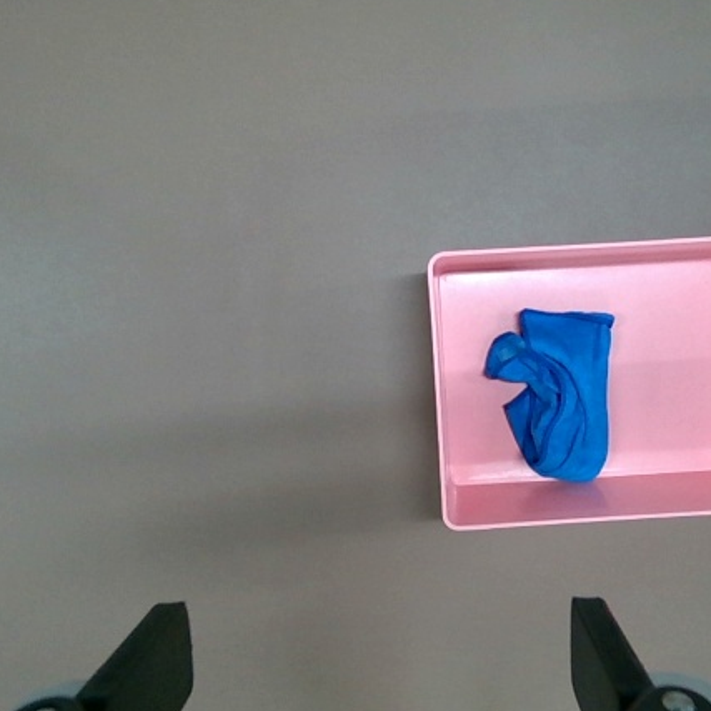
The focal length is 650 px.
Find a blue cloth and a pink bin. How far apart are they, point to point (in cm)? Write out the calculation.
Blue cloth: at (558, 353), depth: about 60.6 cm
Pink bin: at (710, 333), depth: about 63.8 cm
Difference in the image plane: about 15.9 cm
Depth difference = 63.8 - 60.6 = 3.2 cm
Distance = sqrt(difference in the image plane^2 + depth difference^2) = sqrt(15.9^2 + 3.2^2) = 16.2 cm
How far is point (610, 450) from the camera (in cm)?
65.6
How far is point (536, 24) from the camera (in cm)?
60.4
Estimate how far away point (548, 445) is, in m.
0.631
